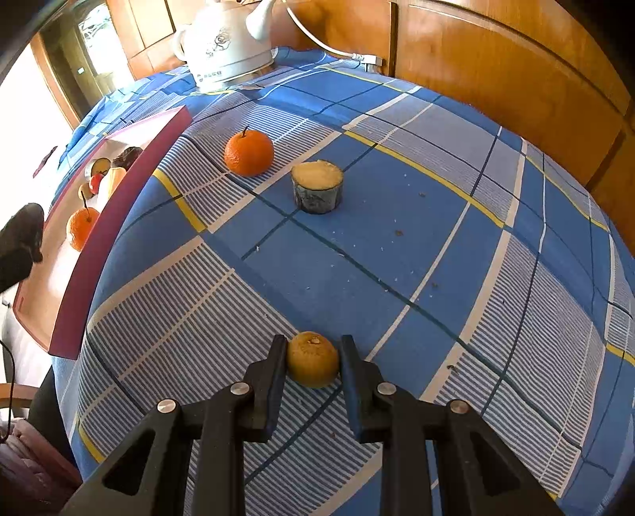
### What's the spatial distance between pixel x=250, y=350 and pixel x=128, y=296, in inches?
Best guess: 3.4 inches.

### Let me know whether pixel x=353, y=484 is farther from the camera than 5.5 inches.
No.

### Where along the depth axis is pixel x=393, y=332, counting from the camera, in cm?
Close to 12.5 centimeters.

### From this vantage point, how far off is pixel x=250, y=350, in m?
About 0.124 meters.

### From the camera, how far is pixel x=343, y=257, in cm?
14.7 centimeters.

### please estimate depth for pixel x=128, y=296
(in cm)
Pixel x=128, y=296 sits about 12.2 centimeters away.

